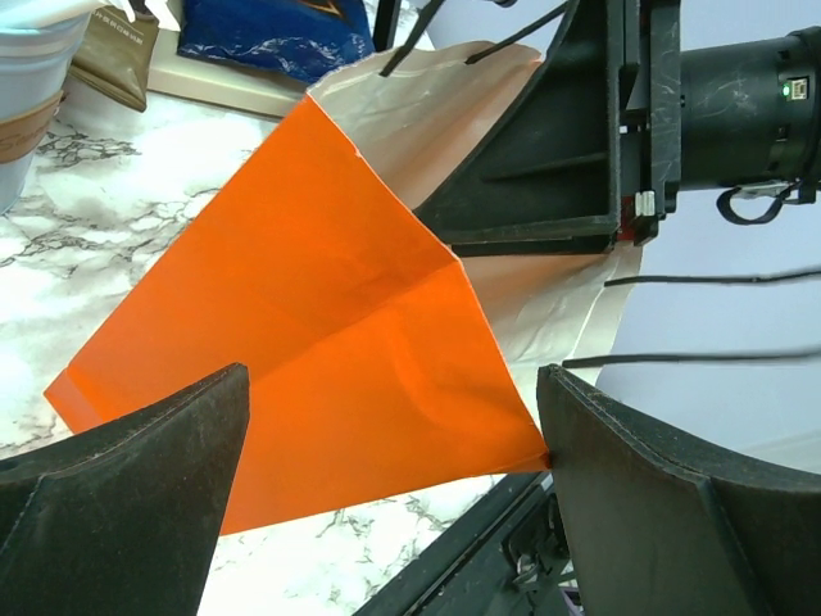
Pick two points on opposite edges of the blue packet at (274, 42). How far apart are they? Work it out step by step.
Real size ≈ 17.1 cm
Opposite edges: (180, 42), (372, 42)
Size in the image = 372 − 180 = 192 px
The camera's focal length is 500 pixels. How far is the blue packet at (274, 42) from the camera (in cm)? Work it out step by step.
Depth = focal length × real size ÷ size in the image = 500 × 17.1 ÷ 192 = 44.5 cm
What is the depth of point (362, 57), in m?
0.473
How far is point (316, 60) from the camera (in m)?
0.453
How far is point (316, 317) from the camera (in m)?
0.146
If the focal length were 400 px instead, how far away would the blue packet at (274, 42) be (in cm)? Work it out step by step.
Depth = focal length × real size ÷ size in the image = 400 × 17.1 ÷ 192 = 35.6 cm
